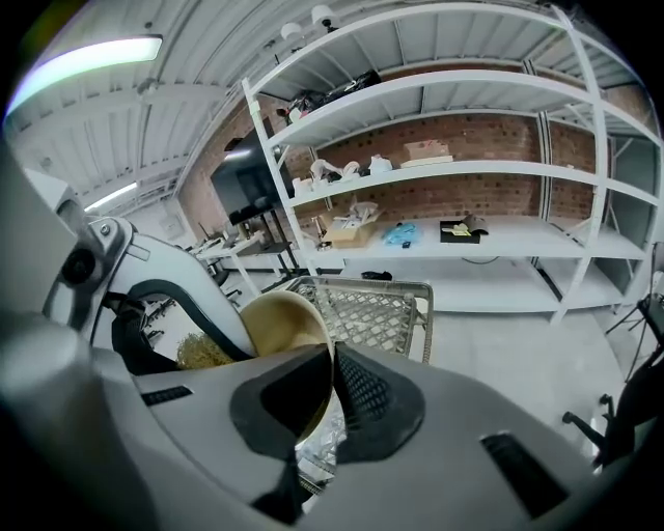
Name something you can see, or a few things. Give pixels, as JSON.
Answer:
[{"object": "brick wall", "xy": [488, 130]}]

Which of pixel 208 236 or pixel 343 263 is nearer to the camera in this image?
pixel 343 263

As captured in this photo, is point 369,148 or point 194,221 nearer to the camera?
point 369,148

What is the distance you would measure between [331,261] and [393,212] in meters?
0.836

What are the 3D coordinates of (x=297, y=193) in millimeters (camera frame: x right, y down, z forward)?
(-238, -436, 901)

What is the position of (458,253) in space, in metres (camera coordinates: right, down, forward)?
(0.603, -0.053, 0.664)

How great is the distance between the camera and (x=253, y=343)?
93 mm

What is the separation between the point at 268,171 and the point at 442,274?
5.082 feet

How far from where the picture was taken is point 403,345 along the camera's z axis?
0.345 meters

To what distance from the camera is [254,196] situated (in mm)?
1227

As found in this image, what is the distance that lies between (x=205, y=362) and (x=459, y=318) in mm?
1278

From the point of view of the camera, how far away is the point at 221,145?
1523 millimetres

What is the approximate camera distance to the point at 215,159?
1683mm

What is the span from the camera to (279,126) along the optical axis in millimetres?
1185

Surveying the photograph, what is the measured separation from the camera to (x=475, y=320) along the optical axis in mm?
823

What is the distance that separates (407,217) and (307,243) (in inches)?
33.32

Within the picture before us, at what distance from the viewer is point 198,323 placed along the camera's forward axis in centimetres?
7.1

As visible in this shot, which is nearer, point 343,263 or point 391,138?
point 391,138
